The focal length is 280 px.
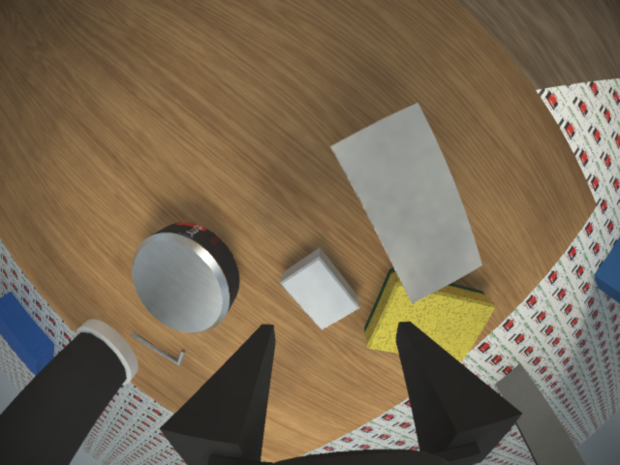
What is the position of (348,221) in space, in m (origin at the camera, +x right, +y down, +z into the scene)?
(0.027, -0.008, 0.198)

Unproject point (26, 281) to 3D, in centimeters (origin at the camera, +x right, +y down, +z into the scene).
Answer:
(-185.3, 32.0, 114.1)

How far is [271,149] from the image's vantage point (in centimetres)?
18.6

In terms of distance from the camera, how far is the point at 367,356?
9.27 inches

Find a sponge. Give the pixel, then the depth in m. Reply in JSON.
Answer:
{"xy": [432, 314], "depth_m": 0.189}

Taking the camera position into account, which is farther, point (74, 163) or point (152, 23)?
point (74, 163)

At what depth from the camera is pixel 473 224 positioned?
0.632ft

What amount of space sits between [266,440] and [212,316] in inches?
9.18

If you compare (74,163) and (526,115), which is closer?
(526,115)

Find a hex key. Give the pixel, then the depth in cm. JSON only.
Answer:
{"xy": [160, 351], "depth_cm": 24.8}

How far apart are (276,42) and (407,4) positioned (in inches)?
3.93

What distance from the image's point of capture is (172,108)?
0.588ft

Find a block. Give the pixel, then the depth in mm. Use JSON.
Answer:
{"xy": [320, 289], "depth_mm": 194}

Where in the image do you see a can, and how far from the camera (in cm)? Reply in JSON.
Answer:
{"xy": [186, 277], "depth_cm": 18.1}

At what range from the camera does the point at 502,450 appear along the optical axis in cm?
139.5

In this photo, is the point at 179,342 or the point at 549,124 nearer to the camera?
the point at 549,124

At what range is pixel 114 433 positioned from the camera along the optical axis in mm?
1599

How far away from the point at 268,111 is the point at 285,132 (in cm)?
1.9

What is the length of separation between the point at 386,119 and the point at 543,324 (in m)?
1.522

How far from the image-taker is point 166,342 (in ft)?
0.813

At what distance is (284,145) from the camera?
185 mm
